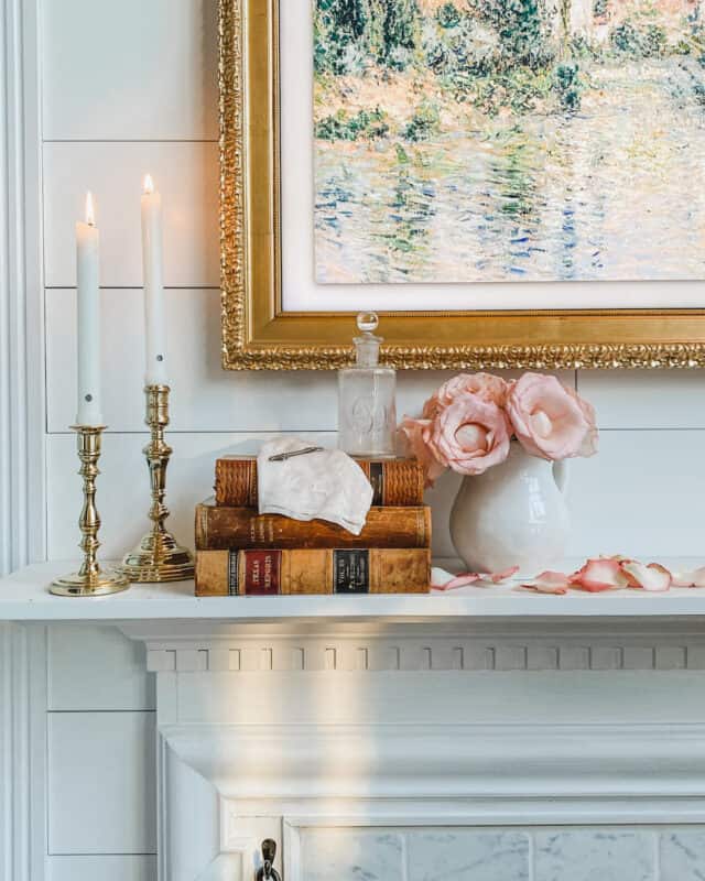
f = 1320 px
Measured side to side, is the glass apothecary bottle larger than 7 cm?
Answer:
no
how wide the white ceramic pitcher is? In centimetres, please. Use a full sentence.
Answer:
Side to side, the width of the white ceramic pitcher is about 13 cm.
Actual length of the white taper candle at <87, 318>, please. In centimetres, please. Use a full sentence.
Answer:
Judging from the image, the white taper candle at <87, 318> is about 23 cm long.
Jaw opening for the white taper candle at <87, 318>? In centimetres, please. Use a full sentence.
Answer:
The span of the white taper candle at <87, 318> from edge to edge is 2 cm.
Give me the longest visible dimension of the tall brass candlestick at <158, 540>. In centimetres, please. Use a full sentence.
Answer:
The actual length of the tall brass candlestick at <158, 540> is close to 21 cm.
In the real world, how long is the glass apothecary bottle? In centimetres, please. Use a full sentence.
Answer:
Measured end to end, the glass apothecary bottle is approximately 15 cm.
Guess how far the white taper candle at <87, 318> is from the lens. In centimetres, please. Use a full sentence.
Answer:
Measured from the camera, the white taper candle at <87, 318> is 130 cm away.
